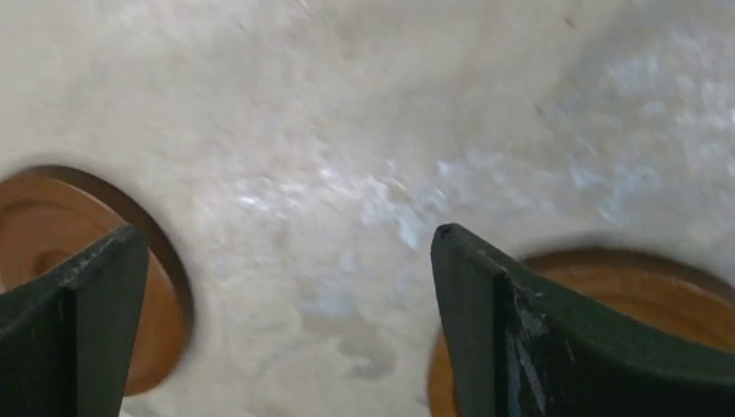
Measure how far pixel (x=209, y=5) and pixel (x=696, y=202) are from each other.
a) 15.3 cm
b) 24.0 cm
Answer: a
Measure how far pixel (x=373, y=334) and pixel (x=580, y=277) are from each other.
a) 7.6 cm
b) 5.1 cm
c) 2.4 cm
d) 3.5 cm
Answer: a
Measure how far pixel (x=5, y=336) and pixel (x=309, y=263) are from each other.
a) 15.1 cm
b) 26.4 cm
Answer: a
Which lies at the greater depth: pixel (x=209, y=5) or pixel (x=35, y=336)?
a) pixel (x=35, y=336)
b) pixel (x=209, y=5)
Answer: b
